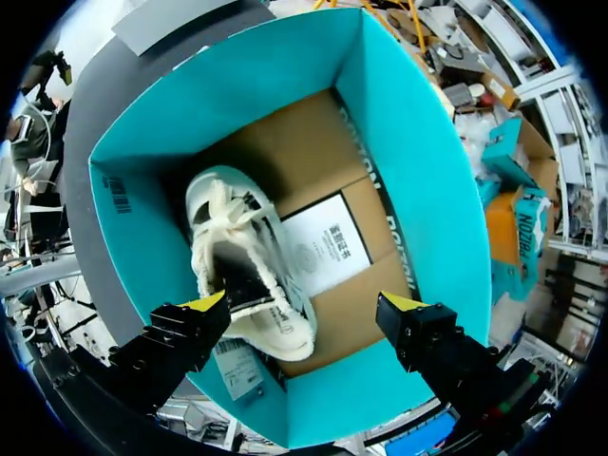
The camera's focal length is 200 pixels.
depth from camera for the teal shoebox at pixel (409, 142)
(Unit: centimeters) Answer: 15.6 centimeters
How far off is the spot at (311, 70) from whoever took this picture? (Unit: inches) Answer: 7.0 inches
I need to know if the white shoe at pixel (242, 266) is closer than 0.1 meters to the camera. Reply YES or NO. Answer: NO
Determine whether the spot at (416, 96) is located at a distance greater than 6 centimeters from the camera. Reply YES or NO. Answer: YES
